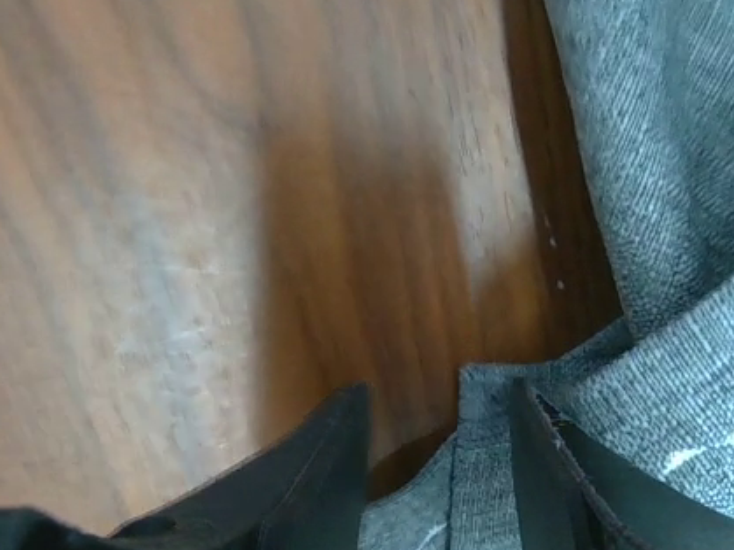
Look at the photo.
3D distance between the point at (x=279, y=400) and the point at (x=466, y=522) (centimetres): 5.3
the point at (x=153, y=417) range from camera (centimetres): 15.0
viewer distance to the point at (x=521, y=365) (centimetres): 15.1
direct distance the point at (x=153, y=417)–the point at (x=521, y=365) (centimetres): 8.0
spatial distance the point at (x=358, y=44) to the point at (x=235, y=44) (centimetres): 2.3
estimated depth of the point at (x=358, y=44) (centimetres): 13.3
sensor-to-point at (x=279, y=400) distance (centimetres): 15.0
